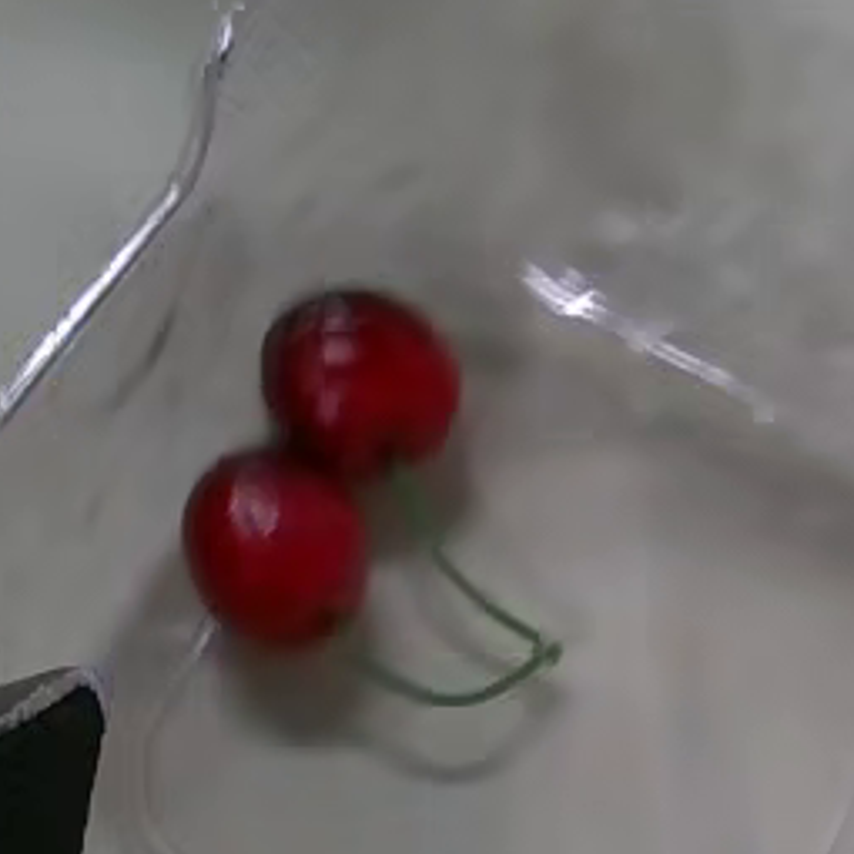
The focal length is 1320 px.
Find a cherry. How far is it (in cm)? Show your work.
Pixel: (360, 380)
Opposite edges: (269, 410), (450, 350)
Apparent size = √((450 - 269)² + (410 - 350)²) = 191 px
True size ≈ 3.0 cm
Distance = focal length × true size / apparent size = 1320 × 3.0 / 191 = 20.7 cm
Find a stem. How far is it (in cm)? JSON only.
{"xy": [540, 664], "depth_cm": 21.5}
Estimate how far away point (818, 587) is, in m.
0.221
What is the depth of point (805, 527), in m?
0.224
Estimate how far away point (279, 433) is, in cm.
21.0
